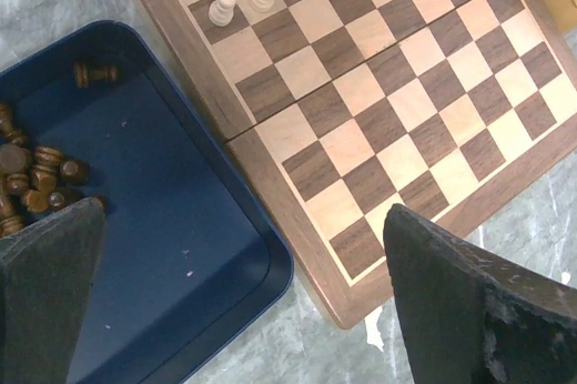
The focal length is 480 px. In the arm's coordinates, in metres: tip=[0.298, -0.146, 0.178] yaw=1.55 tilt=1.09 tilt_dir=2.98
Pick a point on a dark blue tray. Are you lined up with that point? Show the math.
Dark blue tray: pixel (171, 216)
Spot straight below the gripper: (183, 224)
Gap right in the image ≈ -0.008 m
Gap up in the image ≈ 0.004 m
Image right, in the arm's axes = (cos(yaw), sin(yaw)) = (cos(1.55), sin(1.55)) = (0.021, 1.000)
Image up, in the arm's axes = (-sin(yaw), cos(yaw)) = (-1.000, 0.021)
Move = gap right × image right + gap up × image up = -0.008 × (0.021, 1.000) + 0.004 × (-1.000, 0.021) = (-0.004, -0.008) m
Goal = tip + move = (0.298, -0.146) + (-0.004, -0.008) = (0.294, -0.154) m
Distance to move = √((-0.004)² + (-0.008)²) = 0.009 m
Lined up (within 0.02 m)? 0.009 < 0.02, so yes
